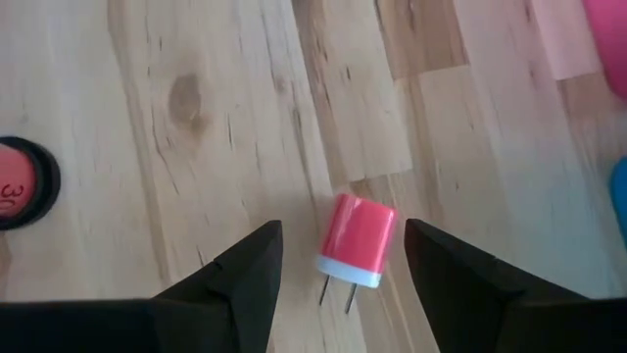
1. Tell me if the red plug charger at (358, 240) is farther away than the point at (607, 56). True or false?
false
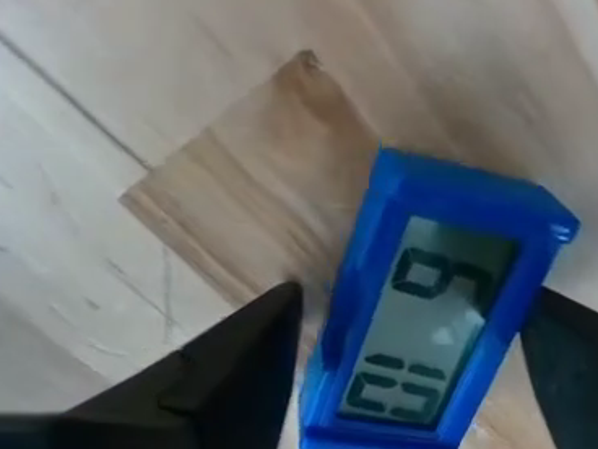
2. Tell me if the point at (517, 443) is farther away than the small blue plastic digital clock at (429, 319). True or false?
true
